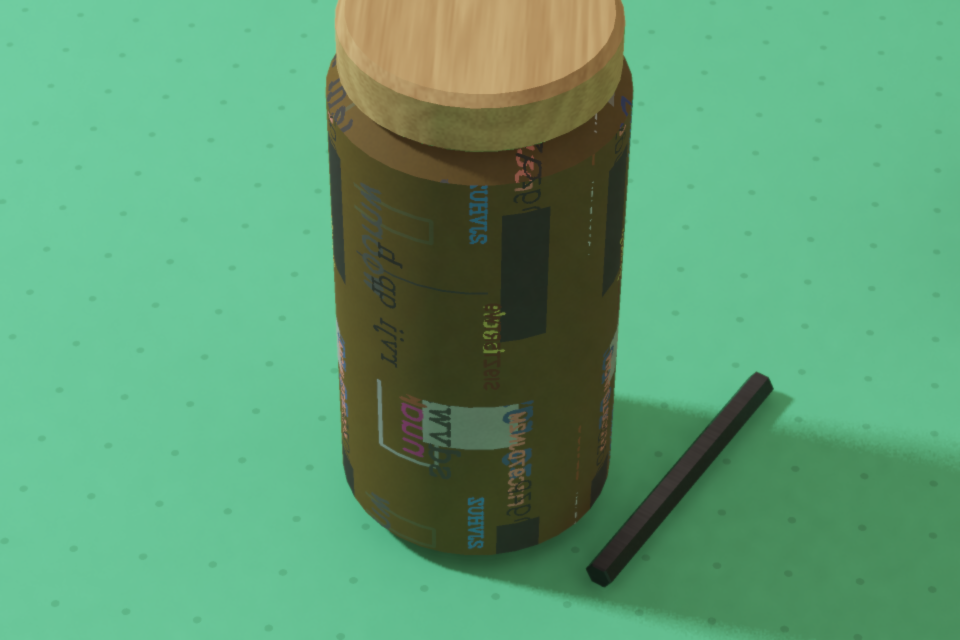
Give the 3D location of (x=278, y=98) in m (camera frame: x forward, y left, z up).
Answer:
(0.715, 0.058, 0.063)

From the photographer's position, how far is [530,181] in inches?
19.96

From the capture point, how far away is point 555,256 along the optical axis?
1.723 feet

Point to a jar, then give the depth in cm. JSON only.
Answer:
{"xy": [478, 261], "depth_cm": 52.0}

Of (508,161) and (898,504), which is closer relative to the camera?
(508,161)

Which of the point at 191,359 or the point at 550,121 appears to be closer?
the point at 550,121

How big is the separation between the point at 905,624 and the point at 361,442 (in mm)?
133

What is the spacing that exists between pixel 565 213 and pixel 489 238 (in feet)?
0.06

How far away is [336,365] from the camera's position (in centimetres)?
63.9

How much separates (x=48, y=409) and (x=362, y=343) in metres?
0.11

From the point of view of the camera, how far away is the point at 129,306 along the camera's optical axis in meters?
0.65

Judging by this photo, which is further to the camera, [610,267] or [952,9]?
[952,9]

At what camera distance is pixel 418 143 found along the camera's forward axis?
1.666 feet

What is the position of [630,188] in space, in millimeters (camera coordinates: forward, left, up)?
(689, -41, 36)

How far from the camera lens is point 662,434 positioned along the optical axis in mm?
622

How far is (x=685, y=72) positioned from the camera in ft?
2.38

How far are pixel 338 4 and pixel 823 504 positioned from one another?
18.0 cm

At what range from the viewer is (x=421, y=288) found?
0.53m
